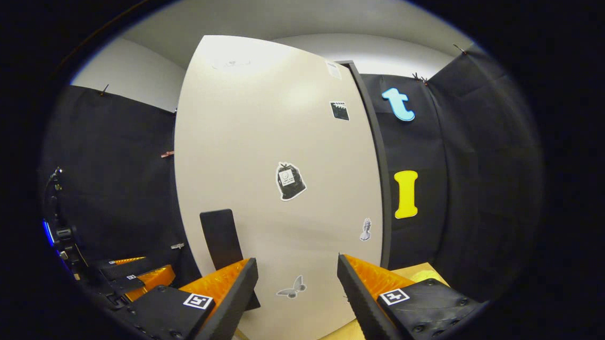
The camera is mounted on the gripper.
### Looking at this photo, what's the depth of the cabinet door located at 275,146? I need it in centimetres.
21.3 cm

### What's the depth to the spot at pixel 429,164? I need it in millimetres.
904 mm

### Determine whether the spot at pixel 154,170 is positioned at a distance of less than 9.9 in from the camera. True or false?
False

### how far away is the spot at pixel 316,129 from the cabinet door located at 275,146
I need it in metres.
0.082 m

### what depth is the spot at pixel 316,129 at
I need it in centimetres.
26.1 cm

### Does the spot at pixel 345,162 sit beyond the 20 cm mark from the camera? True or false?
True

